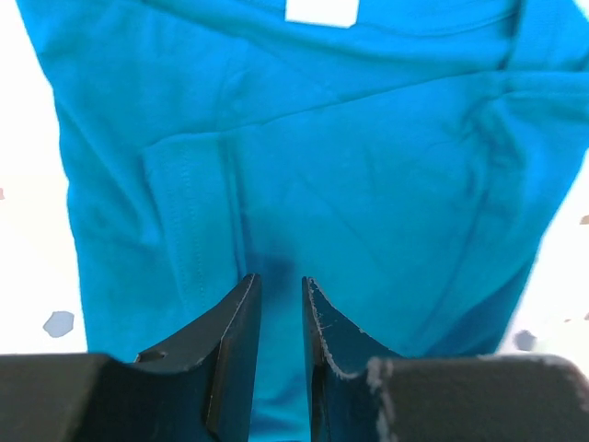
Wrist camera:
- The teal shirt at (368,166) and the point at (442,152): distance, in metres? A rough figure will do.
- 0.04 m.
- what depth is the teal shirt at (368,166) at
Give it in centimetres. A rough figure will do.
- 16 cm.
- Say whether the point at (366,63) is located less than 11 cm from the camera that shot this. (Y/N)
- N.
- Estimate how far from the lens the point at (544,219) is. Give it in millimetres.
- 166 mm.
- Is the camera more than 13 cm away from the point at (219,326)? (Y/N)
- N.
